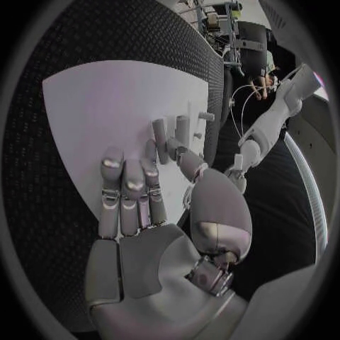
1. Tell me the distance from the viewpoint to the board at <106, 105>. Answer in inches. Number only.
3.0
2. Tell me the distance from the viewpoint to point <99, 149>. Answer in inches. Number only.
3.2
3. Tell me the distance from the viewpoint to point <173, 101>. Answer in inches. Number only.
5.9
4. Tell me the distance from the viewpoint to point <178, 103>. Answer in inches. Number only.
6.3
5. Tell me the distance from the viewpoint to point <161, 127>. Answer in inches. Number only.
4.6
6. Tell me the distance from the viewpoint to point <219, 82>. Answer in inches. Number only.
15.2
